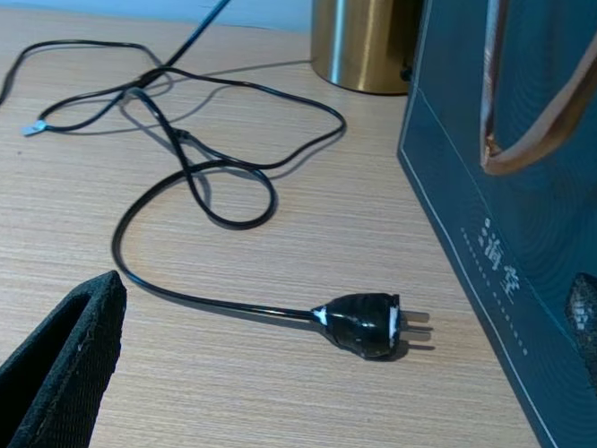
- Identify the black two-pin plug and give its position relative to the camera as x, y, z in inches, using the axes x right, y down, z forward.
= (1.1, 0.2, 11.5)
